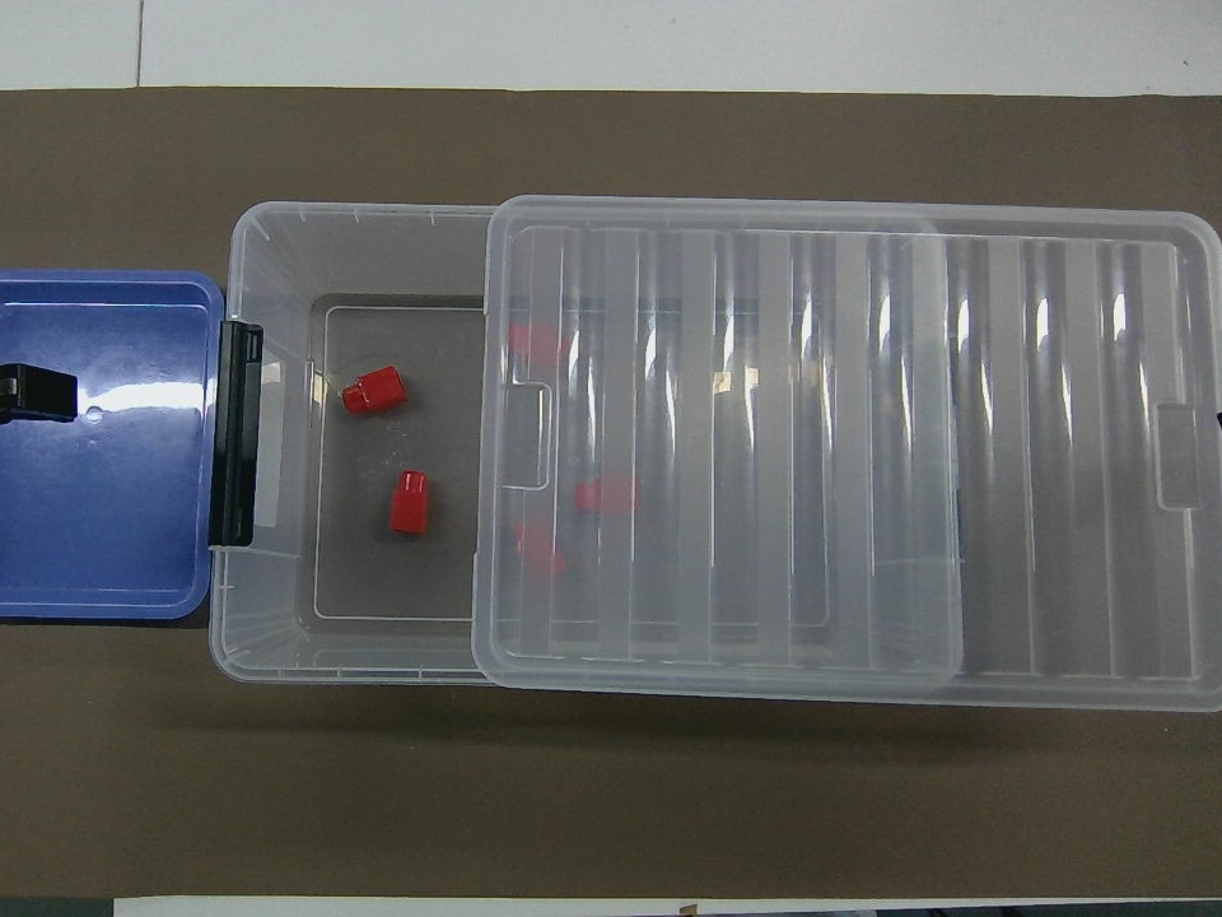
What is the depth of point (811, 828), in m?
0.82
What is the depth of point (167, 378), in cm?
85.9
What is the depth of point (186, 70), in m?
0.91
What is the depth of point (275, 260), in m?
0.85
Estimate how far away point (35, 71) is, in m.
0.91
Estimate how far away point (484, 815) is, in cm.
81.9
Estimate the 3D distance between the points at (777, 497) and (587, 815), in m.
0.36
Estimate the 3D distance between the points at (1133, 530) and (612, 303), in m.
0.48
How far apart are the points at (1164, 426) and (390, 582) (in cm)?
66.0
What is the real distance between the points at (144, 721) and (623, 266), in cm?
60.4
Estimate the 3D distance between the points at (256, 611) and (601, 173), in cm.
55.4
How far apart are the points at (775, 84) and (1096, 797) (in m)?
0.76
